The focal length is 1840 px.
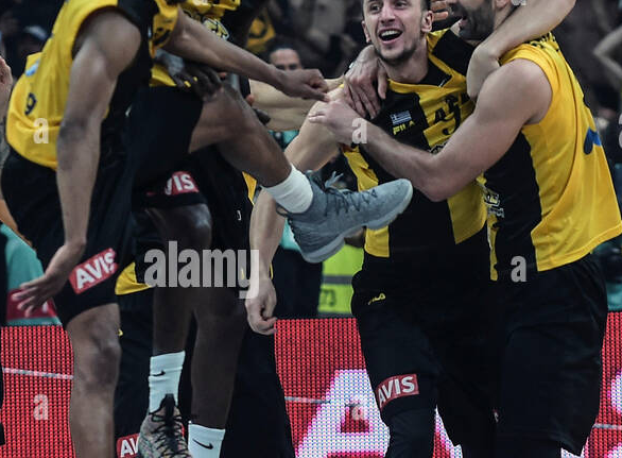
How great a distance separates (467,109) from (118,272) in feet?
5.34

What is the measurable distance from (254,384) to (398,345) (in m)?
0.53

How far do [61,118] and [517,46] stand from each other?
63.0 inches

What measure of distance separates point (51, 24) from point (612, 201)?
9116 millimetres

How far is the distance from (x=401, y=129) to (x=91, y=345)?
1.63 meters

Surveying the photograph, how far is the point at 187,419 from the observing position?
6.70 m

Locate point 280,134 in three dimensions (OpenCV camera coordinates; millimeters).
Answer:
(-201, -623, 12196)

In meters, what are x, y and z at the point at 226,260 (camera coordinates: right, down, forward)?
(-0.28, 0.11, 6.13)

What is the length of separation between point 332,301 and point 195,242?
20.9 ft

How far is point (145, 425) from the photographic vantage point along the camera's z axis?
5.91 m

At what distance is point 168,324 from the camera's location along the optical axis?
20.3 feet

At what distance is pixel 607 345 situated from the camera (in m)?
11.5

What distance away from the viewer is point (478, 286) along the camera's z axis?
6702 mm

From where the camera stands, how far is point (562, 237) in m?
6.16

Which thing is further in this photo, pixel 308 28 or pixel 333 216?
pixel 308 28

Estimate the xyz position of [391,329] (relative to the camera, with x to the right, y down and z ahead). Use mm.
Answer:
(288, 363, 6632)

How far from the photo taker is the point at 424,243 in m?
6.69

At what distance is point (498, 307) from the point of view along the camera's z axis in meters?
6.59

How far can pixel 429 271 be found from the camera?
21.9 ft

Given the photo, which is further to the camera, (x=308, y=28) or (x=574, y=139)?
(x=308, y=28)
